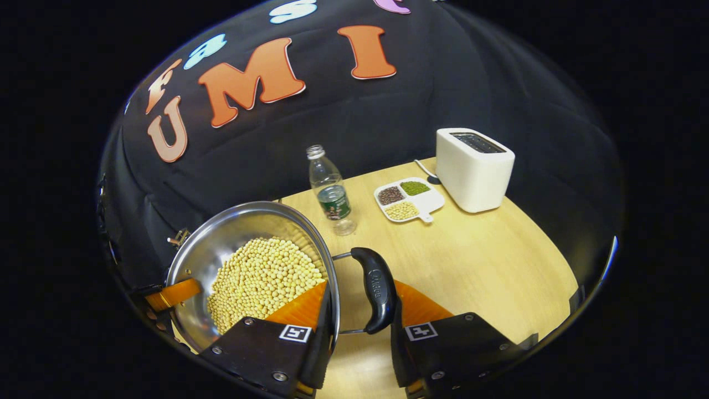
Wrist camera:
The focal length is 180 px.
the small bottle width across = 5.4 cm.
